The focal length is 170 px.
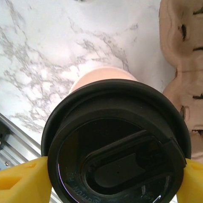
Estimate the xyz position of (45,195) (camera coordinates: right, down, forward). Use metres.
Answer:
(-0.028, 0.047, 0.084)

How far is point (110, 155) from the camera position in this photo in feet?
0.274

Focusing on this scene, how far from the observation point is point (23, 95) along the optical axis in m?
0.340

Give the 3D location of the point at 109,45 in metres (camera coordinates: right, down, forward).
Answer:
(0.014, -0.092, 0.273)

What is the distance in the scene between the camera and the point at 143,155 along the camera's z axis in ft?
0.269

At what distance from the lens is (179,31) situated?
0.649 feet

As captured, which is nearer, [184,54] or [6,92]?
[184,54]

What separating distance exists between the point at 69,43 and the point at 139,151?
261 millimetres

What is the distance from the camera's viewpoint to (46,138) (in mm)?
99

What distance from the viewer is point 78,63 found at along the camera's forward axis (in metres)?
0.294

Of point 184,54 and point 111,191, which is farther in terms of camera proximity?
point 184,54

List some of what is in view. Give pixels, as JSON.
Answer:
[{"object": "cream paper cup", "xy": [104, 75]}]

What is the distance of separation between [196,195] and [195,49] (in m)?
0.196

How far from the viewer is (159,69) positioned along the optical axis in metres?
0.250

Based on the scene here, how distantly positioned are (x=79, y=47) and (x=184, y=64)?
0.177m

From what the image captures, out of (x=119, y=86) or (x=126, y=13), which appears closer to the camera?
(x=119, y=86)

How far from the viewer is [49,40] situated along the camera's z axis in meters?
0.309

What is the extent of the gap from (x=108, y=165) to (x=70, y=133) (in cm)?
2.6
